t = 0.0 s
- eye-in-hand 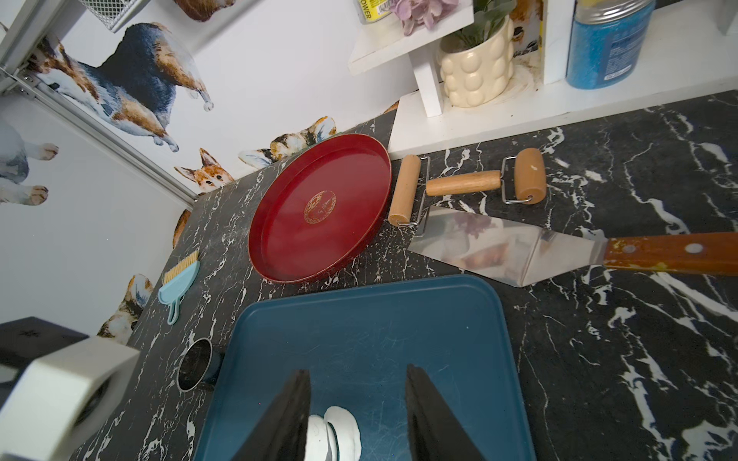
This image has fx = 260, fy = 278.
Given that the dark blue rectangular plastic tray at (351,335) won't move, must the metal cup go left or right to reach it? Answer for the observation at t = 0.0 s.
right
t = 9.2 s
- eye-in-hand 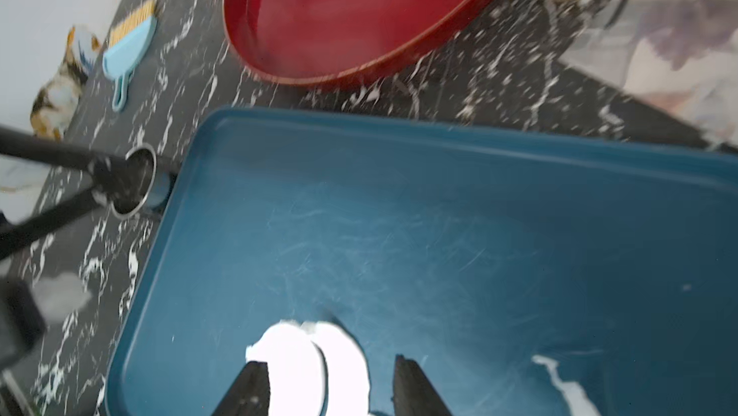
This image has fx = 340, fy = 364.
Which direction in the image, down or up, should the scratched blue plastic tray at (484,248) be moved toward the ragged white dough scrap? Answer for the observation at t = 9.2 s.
down
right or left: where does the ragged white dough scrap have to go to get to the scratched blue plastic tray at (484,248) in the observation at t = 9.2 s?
right
